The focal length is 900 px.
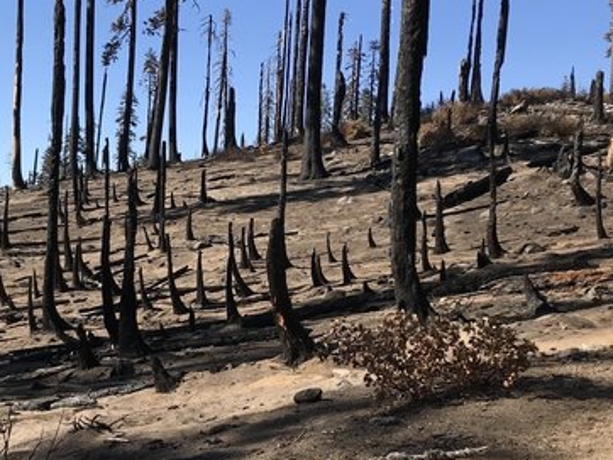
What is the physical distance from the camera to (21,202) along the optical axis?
34.3 metres

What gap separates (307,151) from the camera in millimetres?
29901

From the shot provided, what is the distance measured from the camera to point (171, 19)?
3092cm

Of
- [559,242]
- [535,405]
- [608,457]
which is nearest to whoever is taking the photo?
[608,457]

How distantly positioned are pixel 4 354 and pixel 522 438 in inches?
437

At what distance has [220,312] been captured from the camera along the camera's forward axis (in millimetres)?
17089

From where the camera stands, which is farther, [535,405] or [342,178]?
[342,178]

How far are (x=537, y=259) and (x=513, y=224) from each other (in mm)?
4199

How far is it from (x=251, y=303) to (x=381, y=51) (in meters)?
23.2

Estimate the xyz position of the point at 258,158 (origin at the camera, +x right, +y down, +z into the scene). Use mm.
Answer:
(-2084, -3056, 38739)

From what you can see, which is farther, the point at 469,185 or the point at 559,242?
the point at 469,185

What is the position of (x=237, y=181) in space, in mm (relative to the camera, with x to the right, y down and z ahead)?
(-2509, -1734, 32826)

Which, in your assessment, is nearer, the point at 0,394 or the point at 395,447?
the point at 395,447

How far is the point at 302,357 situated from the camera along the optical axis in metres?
10.8

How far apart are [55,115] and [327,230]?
7630 mm

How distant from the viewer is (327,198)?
88.8ft

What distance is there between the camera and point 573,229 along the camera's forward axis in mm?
20646

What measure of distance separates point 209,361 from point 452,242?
430 inches

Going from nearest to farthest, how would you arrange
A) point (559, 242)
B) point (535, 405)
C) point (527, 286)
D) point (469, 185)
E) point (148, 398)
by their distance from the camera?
point (535, 405), point (148, 398), point (527, 286), point (559, 242), point (469, 185)

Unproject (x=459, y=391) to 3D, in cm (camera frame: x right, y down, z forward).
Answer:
(137, 145, 800)

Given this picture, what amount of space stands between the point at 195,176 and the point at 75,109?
5.25m

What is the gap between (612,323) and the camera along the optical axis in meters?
11.3

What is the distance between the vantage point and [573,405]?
7492mm
